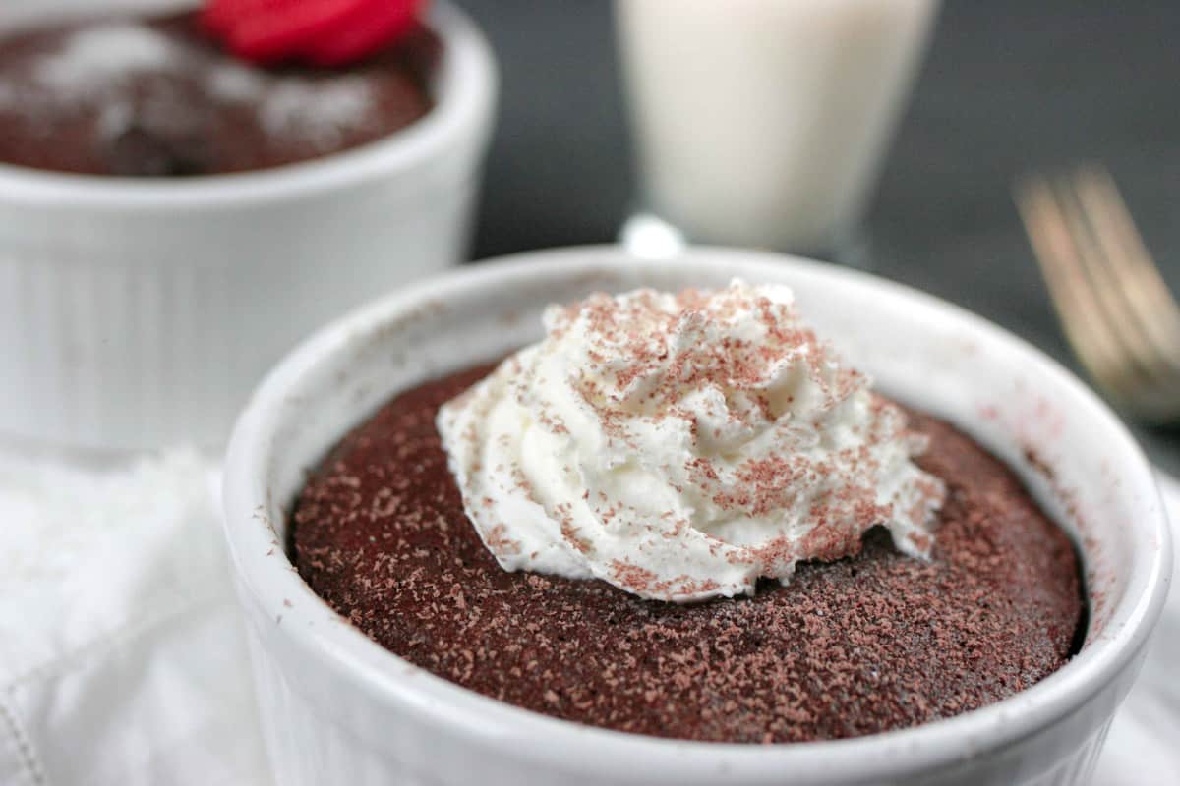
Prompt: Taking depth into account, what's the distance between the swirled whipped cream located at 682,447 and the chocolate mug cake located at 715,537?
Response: 0.9cm.

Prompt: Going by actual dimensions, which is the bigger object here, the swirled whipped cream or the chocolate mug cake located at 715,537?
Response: The chocolate mug cake.

